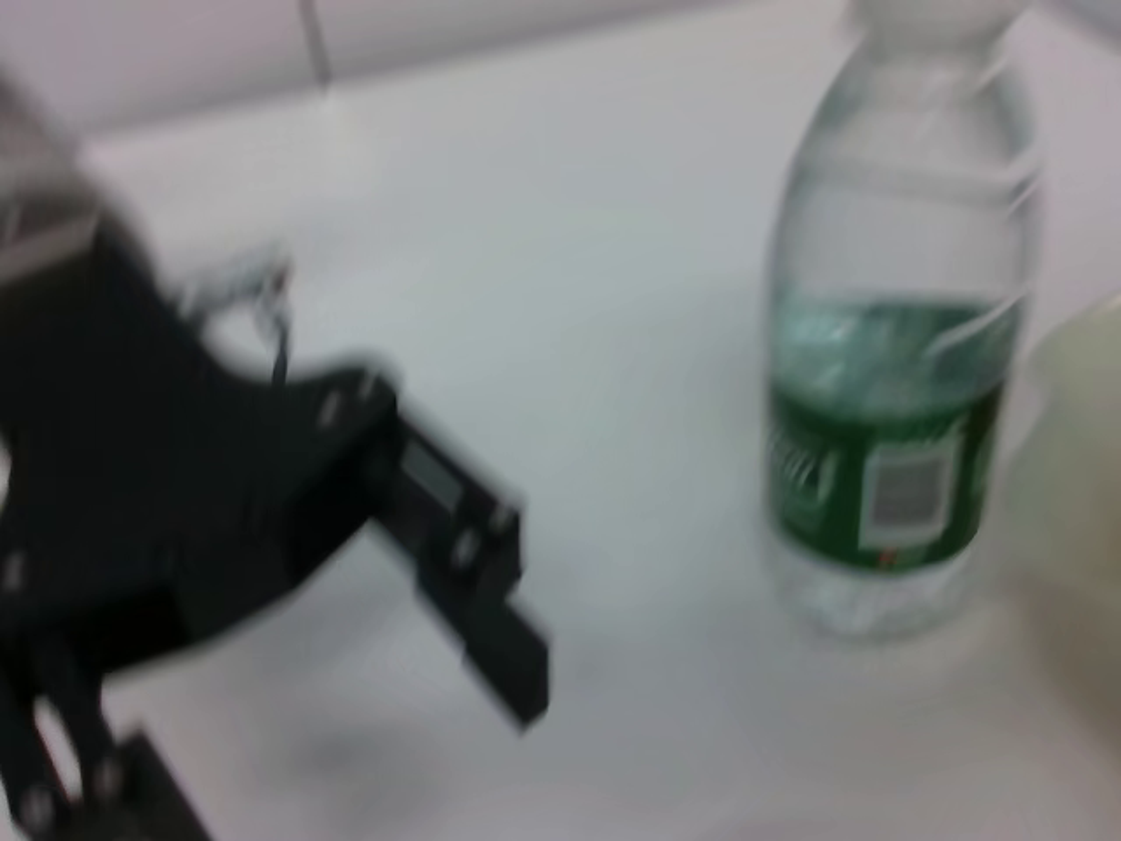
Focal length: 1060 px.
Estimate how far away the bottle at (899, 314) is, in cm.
23.6
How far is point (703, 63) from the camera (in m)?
0.609
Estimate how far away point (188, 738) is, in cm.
30.6
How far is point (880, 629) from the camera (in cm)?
29.7
